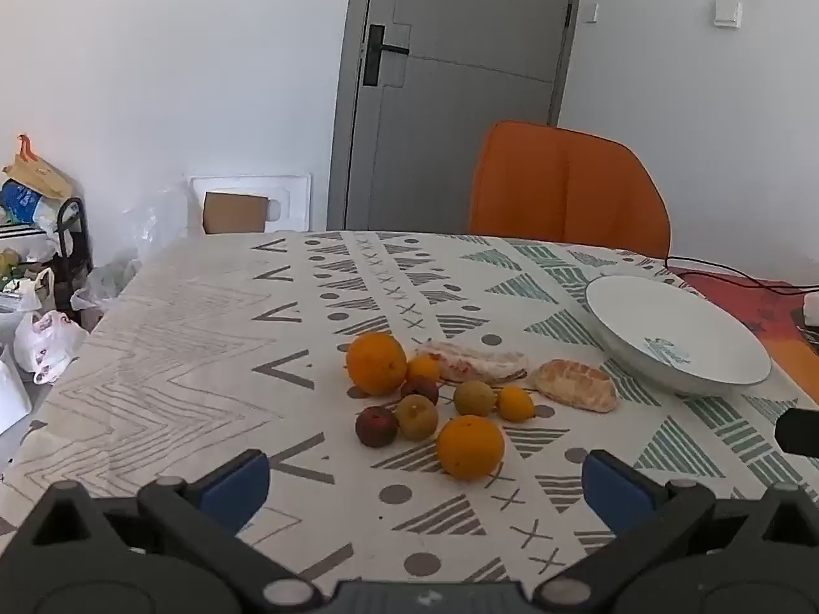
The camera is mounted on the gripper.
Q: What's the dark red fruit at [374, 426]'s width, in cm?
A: 2.6 cm.
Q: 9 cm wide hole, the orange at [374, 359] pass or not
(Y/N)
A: Y.
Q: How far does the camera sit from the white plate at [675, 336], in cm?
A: 45.9 cm.
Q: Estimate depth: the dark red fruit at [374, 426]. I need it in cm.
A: 27.9 cm.
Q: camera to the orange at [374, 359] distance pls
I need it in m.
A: 0.309 m.
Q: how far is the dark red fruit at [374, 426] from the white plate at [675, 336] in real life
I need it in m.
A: 0.350 m.
